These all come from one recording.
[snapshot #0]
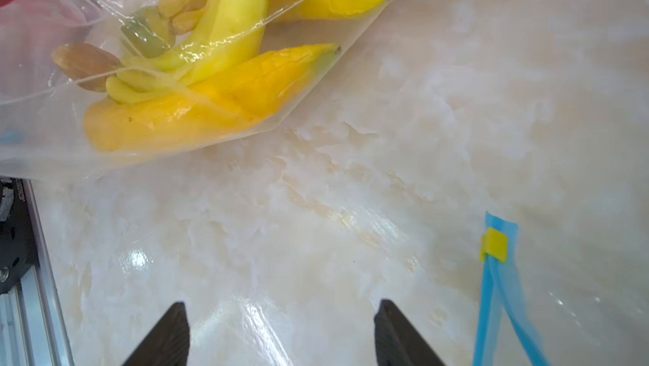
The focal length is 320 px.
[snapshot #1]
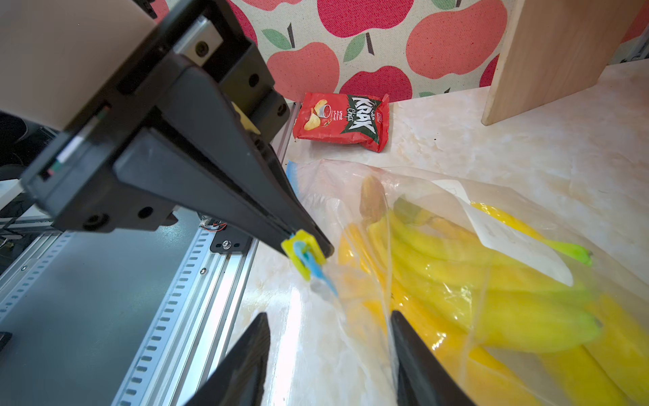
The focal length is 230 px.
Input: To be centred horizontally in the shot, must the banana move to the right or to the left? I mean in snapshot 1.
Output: Left
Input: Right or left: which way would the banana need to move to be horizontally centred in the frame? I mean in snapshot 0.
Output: Right
